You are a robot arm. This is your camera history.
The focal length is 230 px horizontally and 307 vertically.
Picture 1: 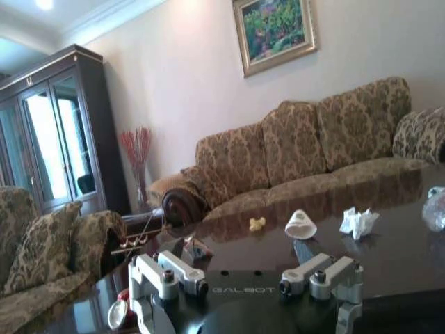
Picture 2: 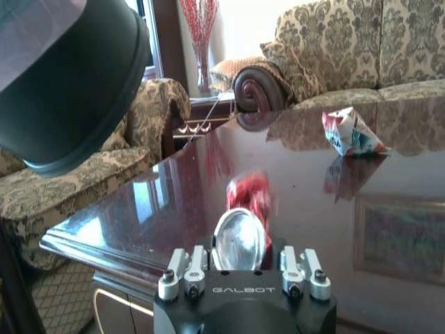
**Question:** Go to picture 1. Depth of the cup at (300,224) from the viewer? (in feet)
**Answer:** 2.4 ft

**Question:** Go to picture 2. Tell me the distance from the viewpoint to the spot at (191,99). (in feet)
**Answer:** 6.3 ft

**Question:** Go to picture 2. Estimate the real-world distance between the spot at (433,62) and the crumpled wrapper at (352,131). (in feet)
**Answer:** 5.1 ft

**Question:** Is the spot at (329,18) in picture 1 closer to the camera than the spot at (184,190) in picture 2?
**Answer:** no

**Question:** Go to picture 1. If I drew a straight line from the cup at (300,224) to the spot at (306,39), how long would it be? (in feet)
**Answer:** 6.9 ft

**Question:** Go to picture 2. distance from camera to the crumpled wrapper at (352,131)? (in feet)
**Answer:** 1.3 ft

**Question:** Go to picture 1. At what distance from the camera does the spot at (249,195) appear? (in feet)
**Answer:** 6.4 ft

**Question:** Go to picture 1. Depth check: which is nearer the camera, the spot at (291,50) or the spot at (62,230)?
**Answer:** the spot at (62,230)

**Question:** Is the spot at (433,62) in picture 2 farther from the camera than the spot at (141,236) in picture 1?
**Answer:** no

